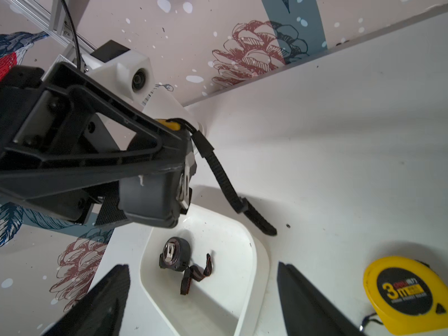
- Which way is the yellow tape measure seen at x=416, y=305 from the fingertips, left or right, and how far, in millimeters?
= right by 187
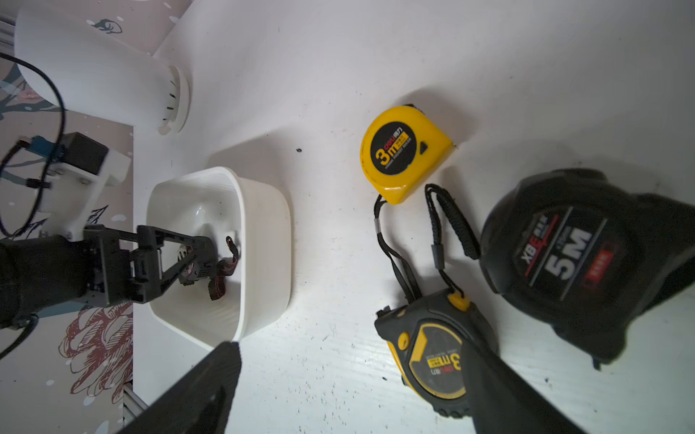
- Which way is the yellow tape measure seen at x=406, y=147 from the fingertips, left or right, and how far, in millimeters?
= right by 39
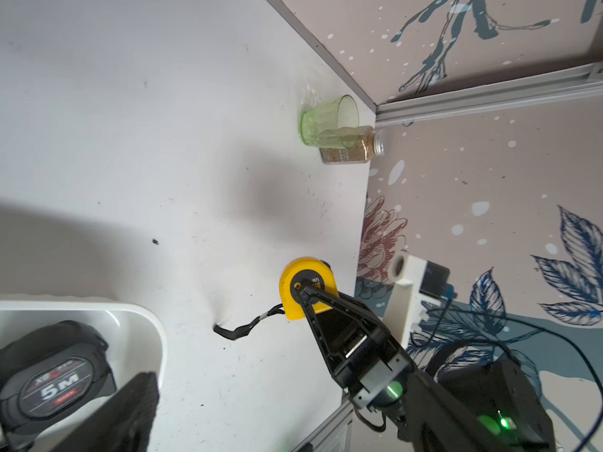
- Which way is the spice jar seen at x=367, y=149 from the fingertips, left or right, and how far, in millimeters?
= right by 143
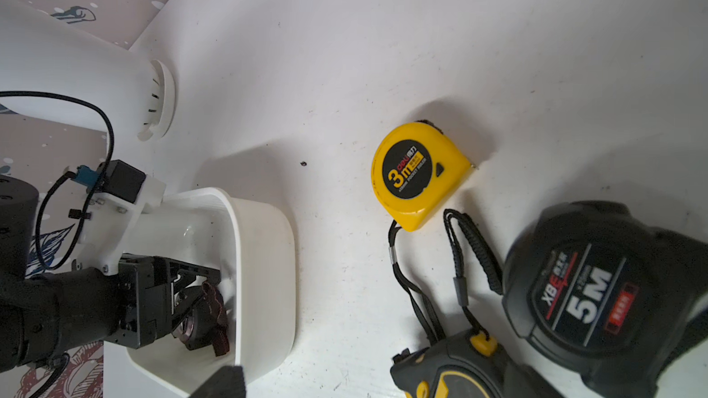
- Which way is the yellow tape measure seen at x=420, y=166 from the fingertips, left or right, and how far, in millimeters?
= right by 29
